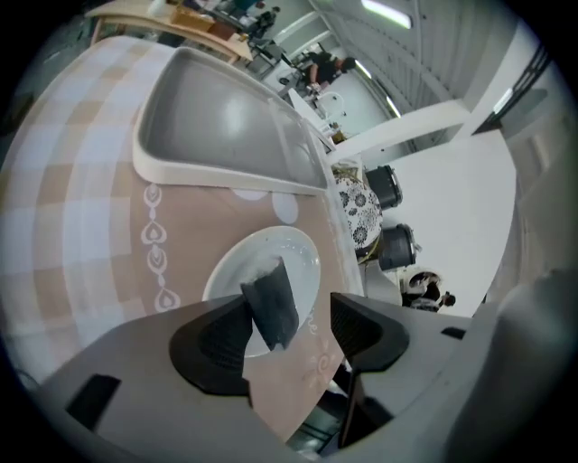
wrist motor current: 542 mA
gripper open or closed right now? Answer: Open
Depth to pixel [294, 206], please. In cm, please. Answer: 21.5 centimetres
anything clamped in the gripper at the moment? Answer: No, nothing clamped
What's the camera's distance to pixel [377, 324]? In cm, please. Answer: 5.1 centimetres
Figure out whether pixel [344, 118] or the plate seen at [293, 250] is nearer the camera. Answer: The plate seen at [293, 250]
Give the depth of pixel [398, 210] relative to the camera. In cm, please. Answer: 182.6 centimetres
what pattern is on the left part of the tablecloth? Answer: Beige and white checks
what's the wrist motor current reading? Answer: The wrist motor current is 542 mA.
